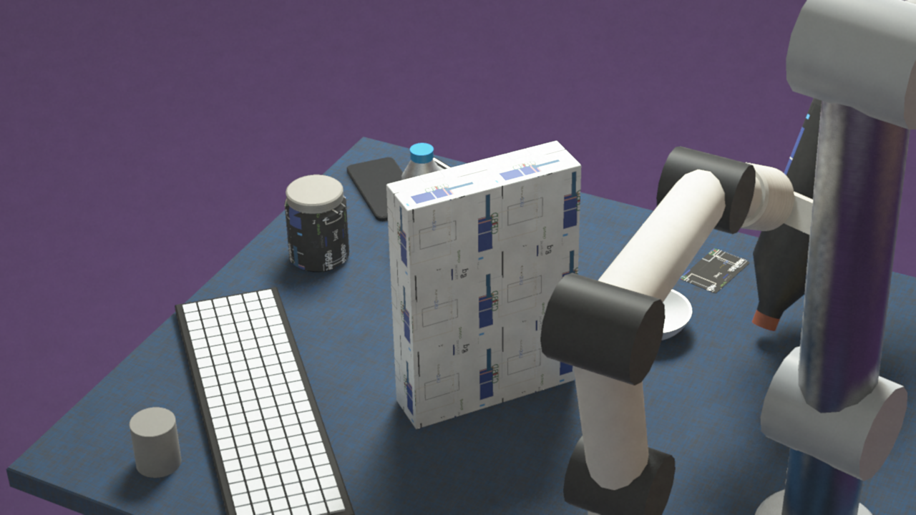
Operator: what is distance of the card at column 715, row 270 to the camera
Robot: 2.16 m
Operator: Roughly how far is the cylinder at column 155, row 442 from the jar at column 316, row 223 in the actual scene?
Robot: 0.41 m
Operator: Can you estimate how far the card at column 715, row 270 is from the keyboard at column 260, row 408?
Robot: 0.62 m
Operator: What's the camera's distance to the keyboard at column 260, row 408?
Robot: 1.93 m
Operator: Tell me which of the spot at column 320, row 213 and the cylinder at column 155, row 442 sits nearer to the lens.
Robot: The cylinder at column 155, row 442
